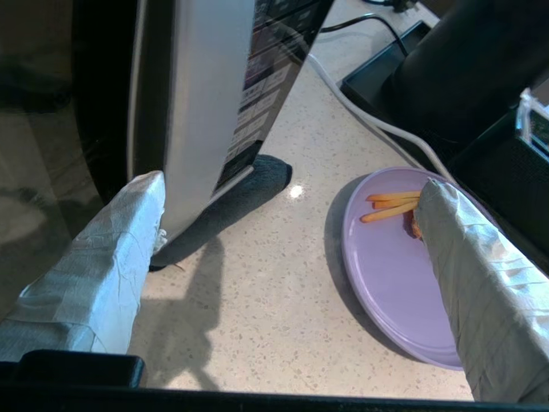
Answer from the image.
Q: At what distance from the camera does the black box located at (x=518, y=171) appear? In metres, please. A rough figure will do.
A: ~0.39 m
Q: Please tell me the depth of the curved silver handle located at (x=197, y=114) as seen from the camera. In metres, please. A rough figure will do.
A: ~0.12 m
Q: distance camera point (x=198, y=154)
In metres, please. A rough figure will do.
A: ~0.14 m
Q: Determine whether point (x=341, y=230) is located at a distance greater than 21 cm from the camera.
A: Yep
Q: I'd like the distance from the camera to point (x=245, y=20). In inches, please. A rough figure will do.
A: ~4 in
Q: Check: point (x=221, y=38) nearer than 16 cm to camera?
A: Yep
